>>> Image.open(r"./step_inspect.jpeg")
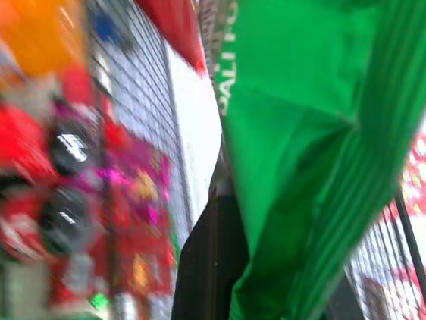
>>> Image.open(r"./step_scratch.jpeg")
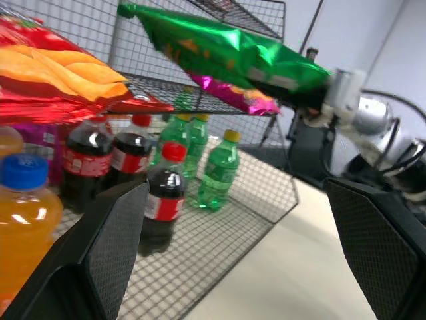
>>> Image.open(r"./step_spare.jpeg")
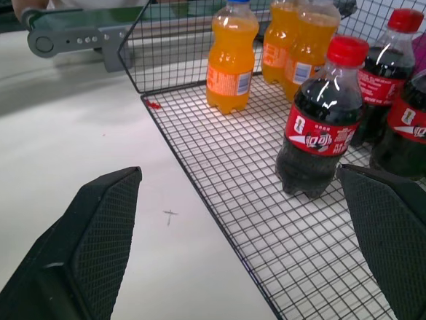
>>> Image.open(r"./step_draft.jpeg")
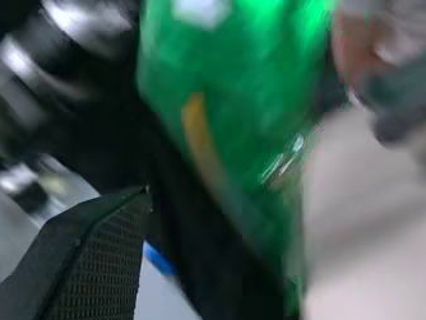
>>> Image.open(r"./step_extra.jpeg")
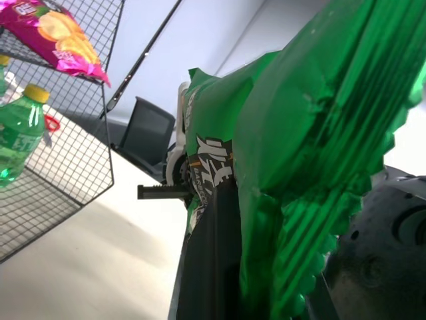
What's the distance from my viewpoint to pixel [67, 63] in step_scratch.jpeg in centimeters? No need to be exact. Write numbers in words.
Sixteen centimetres.
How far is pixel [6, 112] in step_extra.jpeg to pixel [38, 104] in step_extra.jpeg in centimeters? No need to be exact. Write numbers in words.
Four centimetres.
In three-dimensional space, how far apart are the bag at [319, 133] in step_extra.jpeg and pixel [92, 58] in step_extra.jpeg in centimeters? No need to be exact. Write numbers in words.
Thirty-eight centimetres.
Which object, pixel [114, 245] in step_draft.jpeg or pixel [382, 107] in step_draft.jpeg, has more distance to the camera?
Pixel [382, 107] in step_draft.jpeg.
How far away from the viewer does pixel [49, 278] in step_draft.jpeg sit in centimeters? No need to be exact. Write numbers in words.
Seven centimetres.
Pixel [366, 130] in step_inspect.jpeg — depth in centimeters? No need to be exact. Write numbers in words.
Six centimetres.
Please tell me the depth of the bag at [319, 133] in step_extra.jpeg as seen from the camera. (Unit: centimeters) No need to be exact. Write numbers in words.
Five centimetres.
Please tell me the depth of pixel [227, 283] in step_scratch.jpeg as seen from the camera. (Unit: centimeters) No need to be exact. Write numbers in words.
Thirty-four centimetres.
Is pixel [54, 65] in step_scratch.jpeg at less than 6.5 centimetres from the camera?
No.
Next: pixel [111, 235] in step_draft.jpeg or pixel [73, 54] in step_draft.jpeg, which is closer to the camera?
Pixel [111, 235] in step_draft.jpeg.
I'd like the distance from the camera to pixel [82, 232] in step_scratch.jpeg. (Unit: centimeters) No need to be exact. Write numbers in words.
Six centimetres.
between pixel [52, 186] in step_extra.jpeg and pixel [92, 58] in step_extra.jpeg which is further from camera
Pixel [52, 186] in step_extra.jpeg.
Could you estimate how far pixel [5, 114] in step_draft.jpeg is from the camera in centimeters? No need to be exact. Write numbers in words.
Thirty-six centimetres.
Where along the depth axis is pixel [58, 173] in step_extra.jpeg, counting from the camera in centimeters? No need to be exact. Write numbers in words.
Forty-nine centimetres.
